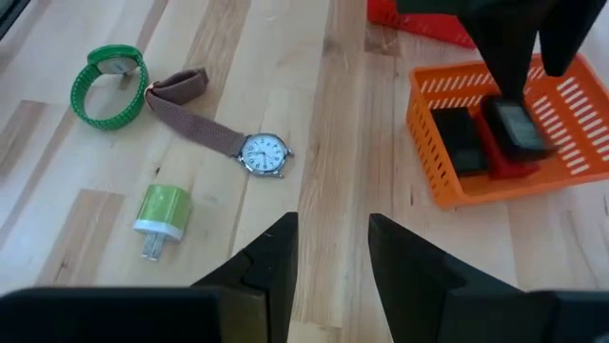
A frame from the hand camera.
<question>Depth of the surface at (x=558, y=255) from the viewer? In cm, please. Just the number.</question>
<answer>24.7</answer>
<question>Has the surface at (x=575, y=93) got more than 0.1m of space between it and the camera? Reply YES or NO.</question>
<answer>YES</answer>
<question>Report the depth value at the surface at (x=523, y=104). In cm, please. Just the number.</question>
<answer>26.6</answer>
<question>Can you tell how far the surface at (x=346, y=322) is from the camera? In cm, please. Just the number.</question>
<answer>22.0</answer>
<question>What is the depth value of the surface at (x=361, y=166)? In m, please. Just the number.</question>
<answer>0.271</answer>
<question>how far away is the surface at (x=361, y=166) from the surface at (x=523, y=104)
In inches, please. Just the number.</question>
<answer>5.9</answer>
